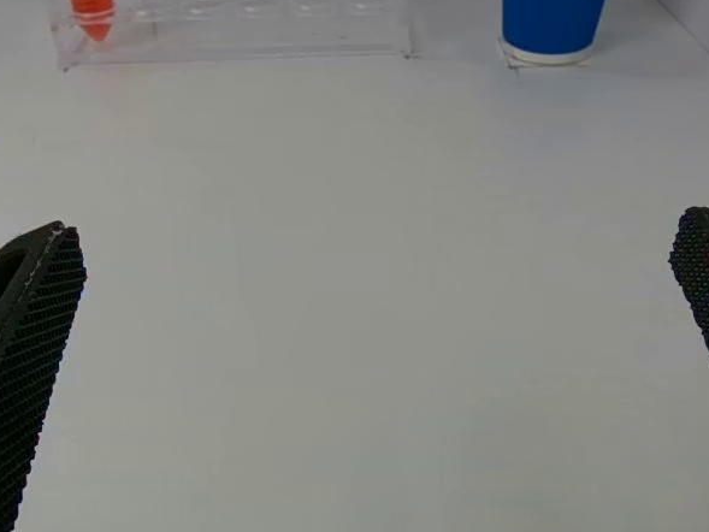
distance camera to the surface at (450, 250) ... 36 cm
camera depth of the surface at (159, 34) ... 53 cm
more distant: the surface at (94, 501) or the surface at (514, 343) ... the surface at (514, 343)
